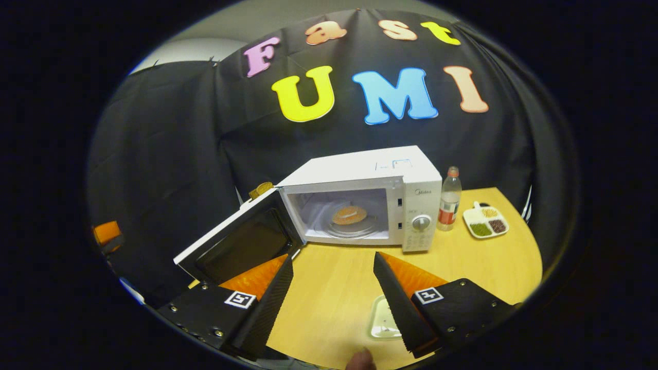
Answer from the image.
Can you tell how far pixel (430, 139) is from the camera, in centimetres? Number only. 60.1
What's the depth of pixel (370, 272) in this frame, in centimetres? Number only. 35.1
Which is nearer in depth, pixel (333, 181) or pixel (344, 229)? pixel (333, 181)
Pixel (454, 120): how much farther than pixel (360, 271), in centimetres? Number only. 14.8
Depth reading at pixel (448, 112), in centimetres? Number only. 50.8
